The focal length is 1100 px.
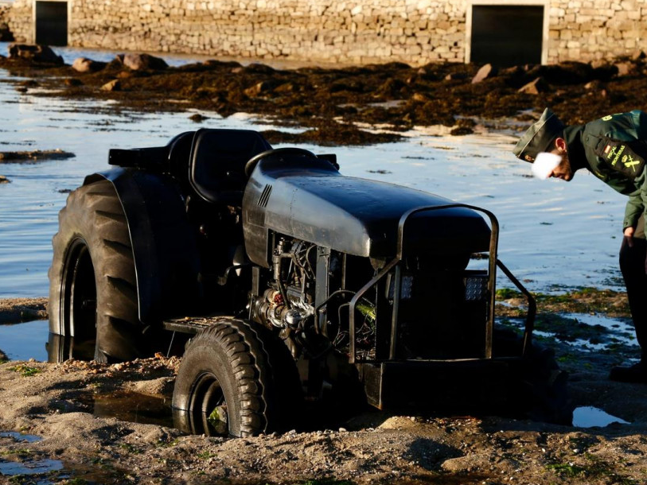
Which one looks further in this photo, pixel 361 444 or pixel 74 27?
pixel 74 27

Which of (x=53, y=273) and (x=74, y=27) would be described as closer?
(x=53, y=273)

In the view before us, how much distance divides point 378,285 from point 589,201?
32.0 ft

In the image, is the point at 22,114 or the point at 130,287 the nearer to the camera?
the point at 130,287

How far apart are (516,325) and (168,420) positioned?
3.00m

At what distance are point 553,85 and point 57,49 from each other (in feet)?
134

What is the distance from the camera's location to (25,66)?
145 feet

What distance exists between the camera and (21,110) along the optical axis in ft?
81.4

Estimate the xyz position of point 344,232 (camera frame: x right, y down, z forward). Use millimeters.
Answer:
(91, -44, 4834)

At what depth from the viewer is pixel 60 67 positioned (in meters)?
42.9

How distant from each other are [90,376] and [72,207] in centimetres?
119

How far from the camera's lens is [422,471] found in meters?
4.55

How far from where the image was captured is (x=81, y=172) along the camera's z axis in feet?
49.0

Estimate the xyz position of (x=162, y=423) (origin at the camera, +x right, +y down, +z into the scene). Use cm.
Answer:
(-80, 90, 550)

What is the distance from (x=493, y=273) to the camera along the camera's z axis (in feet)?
15.4

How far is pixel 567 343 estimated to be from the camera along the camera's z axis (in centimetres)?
733

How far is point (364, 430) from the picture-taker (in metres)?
5.01

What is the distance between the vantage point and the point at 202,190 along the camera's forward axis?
611cm

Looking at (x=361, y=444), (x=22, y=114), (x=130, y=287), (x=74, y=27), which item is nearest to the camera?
(x=361, y=444)

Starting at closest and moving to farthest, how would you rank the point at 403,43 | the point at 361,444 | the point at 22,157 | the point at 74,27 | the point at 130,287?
the point at 361,444
the point at 130,287
the point at 22,157
the point at 403,43
the point at 74,27

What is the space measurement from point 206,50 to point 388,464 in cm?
5416

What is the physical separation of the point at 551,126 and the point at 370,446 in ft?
6.86

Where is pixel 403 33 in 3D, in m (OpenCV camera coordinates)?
(3.46, -9.08, 47.84)
